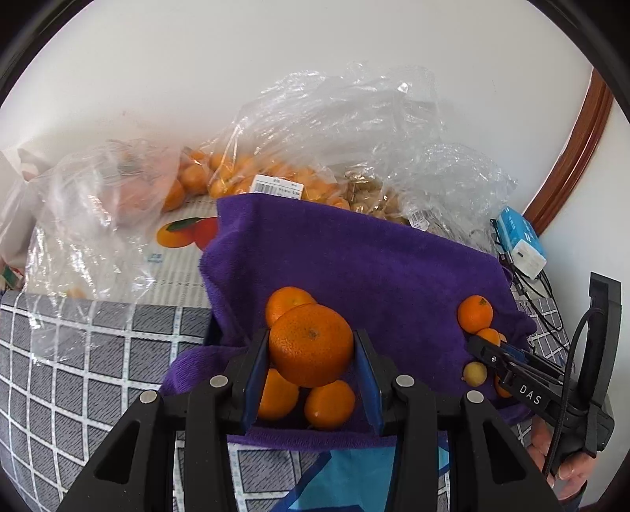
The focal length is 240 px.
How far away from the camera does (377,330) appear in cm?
19.8

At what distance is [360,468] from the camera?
0.130 m

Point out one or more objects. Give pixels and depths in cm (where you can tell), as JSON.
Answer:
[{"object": "purple towel", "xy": [354, 260], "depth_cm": 24.2}, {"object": "grey checked cloth", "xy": [78, 355]}]

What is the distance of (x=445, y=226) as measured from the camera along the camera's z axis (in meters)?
0.277

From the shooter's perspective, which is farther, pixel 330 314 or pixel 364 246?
pixel 364 246

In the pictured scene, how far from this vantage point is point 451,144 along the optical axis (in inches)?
10.30

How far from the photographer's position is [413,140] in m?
0.270

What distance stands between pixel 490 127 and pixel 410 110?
0.601 feet

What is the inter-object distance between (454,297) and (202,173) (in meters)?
0.328

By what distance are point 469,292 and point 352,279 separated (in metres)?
0.162

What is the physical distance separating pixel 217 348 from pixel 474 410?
0.447 ft

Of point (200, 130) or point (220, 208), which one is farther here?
point (200, 130)

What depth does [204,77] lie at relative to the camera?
0.679 ft

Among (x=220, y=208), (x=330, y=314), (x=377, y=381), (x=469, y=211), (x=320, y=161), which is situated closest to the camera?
(x=377, y=381)

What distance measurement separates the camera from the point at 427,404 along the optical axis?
2.45 inches

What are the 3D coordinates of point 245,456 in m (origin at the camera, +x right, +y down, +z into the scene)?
(-0.043, 0.121, 0.123)

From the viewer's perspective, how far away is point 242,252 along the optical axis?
187mm

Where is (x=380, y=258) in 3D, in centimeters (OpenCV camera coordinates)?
(7.5, -1.6, 25.2)
